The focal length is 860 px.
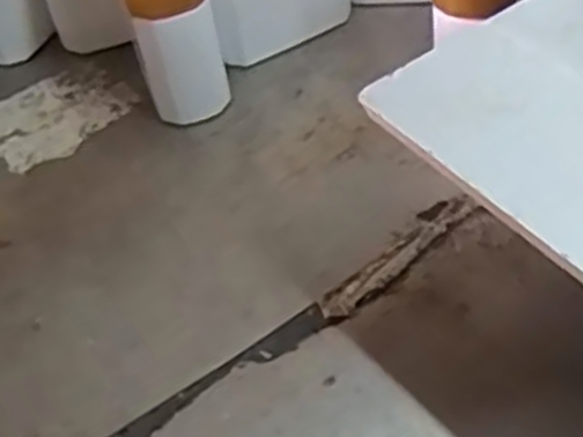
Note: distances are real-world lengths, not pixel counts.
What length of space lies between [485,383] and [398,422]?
0.051 meters

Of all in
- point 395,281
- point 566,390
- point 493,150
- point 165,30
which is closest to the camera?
point 493,150

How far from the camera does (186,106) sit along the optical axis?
1.950ft

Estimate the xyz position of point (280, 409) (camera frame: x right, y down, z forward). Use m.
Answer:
(-0.004, 0.096, 0.448)

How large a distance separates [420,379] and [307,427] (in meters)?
0.063

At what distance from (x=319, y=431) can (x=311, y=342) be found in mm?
54

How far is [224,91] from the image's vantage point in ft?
1.954

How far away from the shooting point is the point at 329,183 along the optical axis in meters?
0.546

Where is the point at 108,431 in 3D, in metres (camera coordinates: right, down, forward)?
(-0.090, 0.105, 0.451)

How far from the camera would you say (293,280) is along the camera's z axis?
1.640 feet

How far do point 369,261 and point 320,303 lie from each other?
39 millimetres

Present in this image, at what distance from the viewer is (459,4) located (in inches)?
19.53

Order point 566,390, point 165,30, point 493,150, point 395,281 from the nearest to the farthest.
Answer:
point 493,150 < point 566,390 < point 395,281 < point 165,30

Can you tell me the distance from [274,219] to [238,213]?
2.3 centimetres

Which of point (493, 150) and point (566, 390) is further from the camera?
point (566, 390)

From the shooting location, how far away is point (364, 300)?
1.588ft

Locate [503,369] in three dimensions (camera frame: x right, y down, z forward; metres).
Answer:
(0.110, 0.077, 0.443)

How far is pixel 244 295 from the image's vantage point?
1.634 feet

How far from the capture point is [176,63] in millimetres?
566

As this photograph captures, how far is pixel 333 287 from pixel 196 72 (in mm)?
181

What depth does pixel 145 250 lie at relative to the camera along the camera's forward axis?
0.532 metres

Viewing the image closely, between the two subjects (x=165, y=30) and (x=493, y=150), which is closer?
(x=493, y=150)
